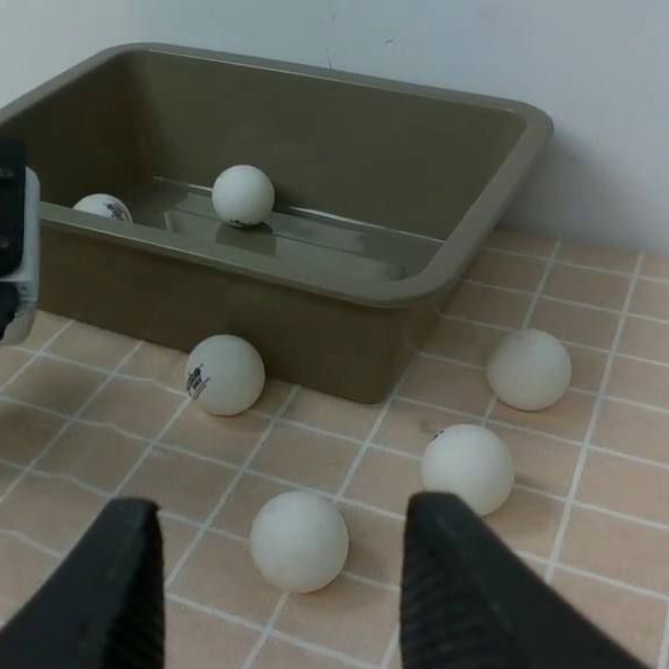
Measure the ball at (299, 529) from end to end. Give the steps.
True size ≈ 4.0 cm
Endpoints: (299, 491), (299, 592)
Size in the image = 592 - 491 = 101 px
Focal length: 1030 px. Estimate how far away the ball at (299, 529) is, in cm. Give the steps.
Distance = focal length * true size / size in the image = 1030 * 4.0 / 101 = 40.8 cm
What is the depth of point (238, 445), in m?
0.51
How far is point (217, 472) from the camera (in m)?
0.49
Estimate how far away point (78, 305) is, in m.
0.58
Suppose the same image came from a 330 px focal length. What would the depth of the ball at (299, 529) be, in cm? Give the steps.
Distance = focal length * true size / size in the image = 330 * 4.0 / 101 = 13.1 cm
